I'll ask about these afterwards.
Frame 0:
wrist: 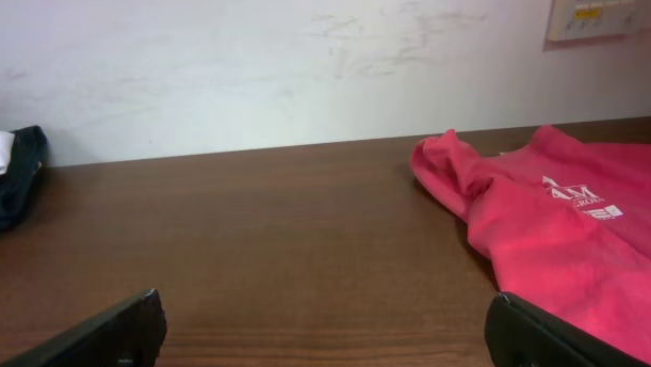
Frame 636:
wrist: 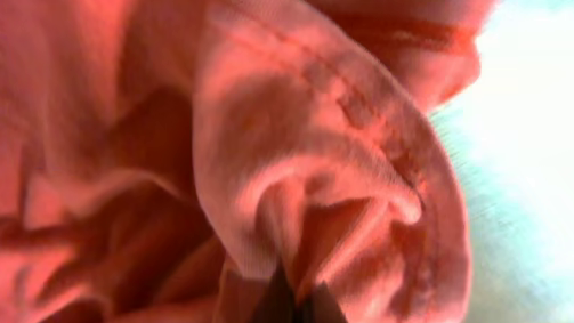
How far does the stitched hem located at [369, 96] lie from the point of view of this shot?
Roughly 11.1cm.
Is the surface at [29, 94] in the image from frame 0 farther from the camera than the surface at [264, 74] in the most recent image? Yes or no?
Yes.
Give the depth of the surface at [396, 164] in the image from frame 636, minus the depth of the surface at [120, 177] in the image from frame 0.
-47.4cm.
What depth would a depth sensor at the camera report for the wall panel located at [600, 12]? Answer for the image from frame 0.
Roughly 53.3cm.
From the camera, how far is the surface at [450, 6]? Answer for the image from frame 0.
Roughly 53.3cm.
